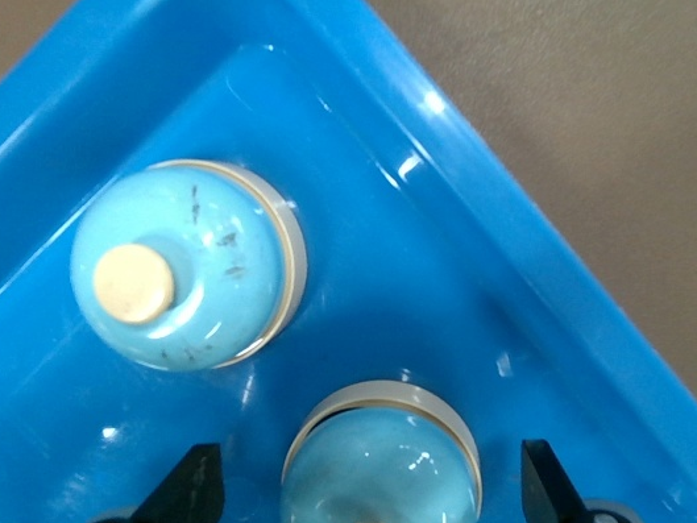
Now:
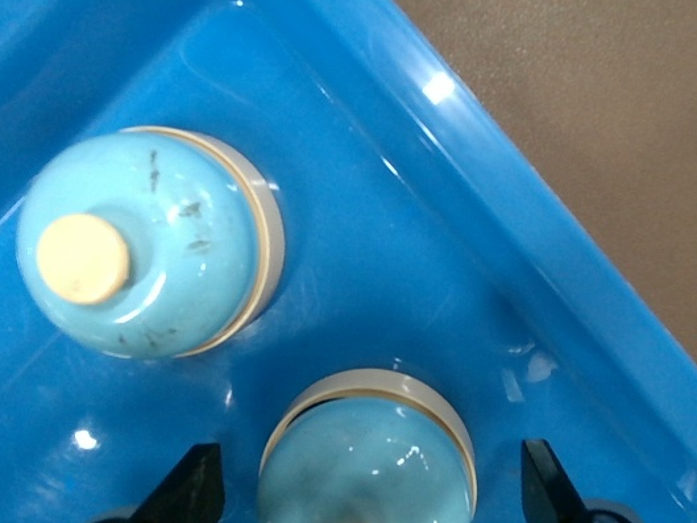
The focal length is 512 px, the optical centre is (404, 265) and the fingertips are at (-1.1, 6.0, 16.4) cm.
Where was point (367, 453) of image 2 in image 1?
[382, 459]
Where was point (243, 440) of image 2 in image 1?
[266, 444]
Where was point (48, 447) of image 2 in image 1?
[83, 445]
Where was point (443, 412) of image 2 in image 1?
[449, 420]
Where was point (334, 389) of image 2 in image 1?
[351, 399]
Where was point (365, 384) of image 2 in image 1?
[379, 395]
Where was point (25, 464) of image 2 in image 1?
[61, 460]
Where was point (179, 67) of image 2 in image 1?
[213, 103]
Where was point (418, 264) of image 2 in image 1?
[425, 279]
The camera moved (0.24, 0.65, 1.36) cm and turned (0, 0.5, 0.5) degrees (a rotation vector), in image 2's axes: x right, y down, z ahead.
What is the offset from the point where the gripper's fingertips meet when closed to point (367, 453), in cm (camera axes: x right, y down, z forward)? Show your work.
Match in image 1: (382, 459)
Lens distortion: small
Corrected for the turn = (382, 459) rotated by (0, -0.5, -0.5) degrees = (379, 459)
Parallax in x = 379 - 367 = 12 px
Pixels from centre = 379 - 404 = -25 px
Depth = (focal length · move right - pixels from centre · move ahead) / parallax = (512 · 0.24 - (-25) · 1.36) / 12 = (122.88 - (-34)) / 12 = 156.88 / 12 = 13.1 cm
Right of the camera = (x - centre x) · depth / focal length = (367 - 404) · 13.1 / 512 = -0.9 cm
Down from the camera = (y - centre y) · depth / focal length = (453 - 265) · 13.1 / 512 = 4.8 cm
Offset = (right, down, depth) - fingertips = (-0.9, 4.8, 13.1) - (-1.1, 6.0, 16.4) = (0.2, -1.2, -3.3) cm
If I closed now, would that point be between the fingertips? maybe
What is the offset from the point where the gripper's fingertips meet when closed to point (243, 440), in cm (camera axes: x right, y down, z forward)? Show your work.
Match in image 1: (266, 444)
Lens distortion: small
Corrected for the turn = (266, 444) rotated by (0, -0.5, -0.5) degrees = (263, 446)
Parallax in x = 263 - 243 = 20 px
Pixels from centre = 263 - 404 = -141 px
Depth = (focal length · move right - pixels from centre · move ahead) / parallax = (512 · 0.24 - (-141) · 1.36) / 20 = (122.88 - (-191.76)) / 20 = 314.64 / 20 = 15.7 cm
Right of the camera = (x - centre x) · depth / focal length = (243 - 404) · 15.7 / 512 = -4.9 cm
Down from the camera = (y - centre y) · depth / focal length = (440 - 265) · 15.7 / 512 = 5.4 cm
Offset = (right, down, depth) - fingertips = (-4.9, 5.4, 15.7) - (-1.1, 6.0, 16.4) = (-3.8, -0.6, -0.7) cm
If I closed now, would that point be between the fingertips? maybe
